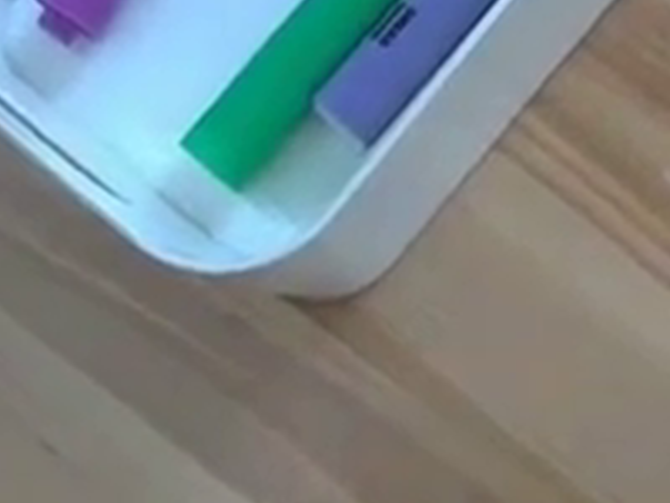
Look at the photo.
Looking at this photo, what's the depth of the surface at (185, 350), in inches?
Maybe 10.7 inches.
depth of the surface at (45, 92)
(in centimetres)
The surface at (45, 92) sits about 28.7 centimetres away.
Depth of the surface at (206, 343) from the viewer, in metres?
0.271 metres, roughly.
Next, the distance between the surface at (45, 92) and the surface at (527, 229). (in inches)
5.0 inches or so.
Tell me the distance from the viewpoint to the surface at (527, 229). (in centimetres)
Maybe 26.2 centimetres.
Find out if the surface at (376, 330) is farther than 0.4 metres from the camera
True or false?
false
